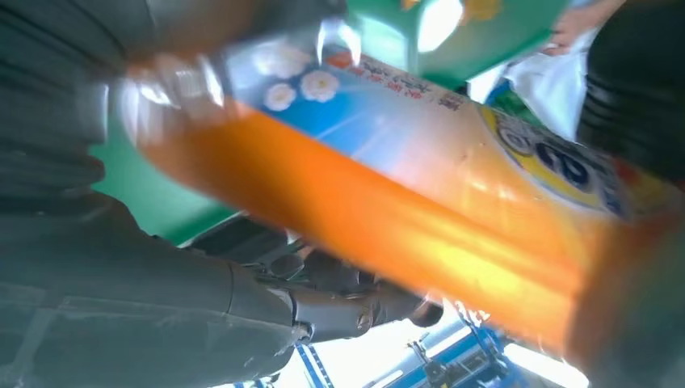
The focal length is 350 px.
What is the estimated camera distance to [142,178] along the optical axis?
1.536 ft

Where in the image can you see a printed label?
[452,137]

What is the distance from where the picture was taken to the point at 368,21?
1.375ft

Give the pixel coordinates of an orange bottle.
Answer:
(387,211)

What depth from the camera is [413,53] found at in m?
0.540

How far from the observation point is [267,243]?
0.784 metres
